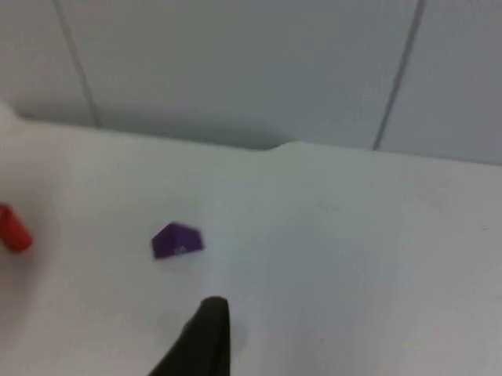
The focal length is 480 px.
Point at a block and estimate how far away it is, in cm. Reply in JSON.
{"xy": [176, 240], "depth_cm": 54.9}
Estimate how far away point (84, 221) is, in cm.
59.2
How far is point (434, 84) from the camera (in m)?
0.580
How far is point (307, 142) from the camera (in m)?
0.693
